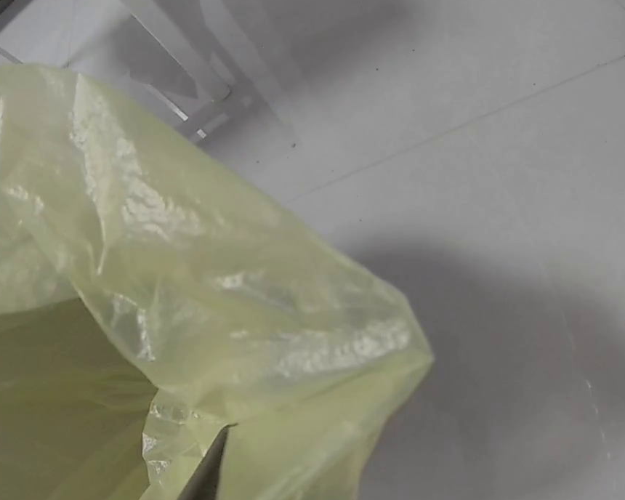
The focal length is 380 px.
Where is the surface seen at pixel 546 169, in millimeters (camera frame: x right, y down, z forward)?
(213, -69, 314)

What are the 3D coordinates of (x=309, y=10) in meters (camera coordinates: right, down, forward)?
(0.004, -0.312, 0.442)

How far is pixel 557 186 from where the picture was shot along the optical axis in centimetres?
30.9

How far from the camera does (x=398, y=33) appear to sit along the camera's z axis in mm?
393

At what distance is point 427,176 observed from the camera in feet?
1.137

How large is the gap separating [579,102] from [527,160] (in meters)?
0.089

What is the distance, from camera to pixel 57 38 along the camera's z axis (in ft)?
2.192

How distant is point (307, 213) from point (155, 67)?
0.362 meters

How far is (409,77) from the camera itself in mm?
376

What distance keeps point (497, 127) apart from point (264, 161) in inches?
9.50

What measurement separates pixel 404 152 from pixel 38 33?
97.0cm

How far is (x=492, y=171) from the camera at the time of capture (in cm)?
32.9

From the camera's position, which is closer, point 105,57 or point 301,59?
point 301,59

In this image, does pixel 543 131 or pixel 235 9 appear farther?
pixel 235 9

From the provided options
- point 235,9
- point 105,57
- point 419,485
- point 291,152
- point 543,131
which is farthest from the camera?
point 105,57

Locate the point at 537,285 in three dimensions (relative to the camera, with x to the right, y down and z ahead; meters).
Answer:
(0.189, 0.031, 0.297)

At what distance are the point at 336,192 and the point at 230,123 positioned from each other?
0.549 feet

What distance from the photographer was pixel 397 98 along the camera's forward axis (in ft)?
1.229

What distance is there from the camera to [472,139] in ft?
1.122

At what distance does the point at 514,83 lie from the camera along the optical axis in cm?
34.0

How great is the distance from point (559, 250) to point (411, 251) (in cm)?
12.8

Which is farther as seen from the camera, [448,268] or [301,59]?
[301,59]

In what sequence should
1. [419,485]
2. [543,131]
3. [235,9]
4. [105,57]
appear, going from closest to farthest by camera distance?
1. [419,485]
2. [543,131]
3. [235,9]
4. [105,57]
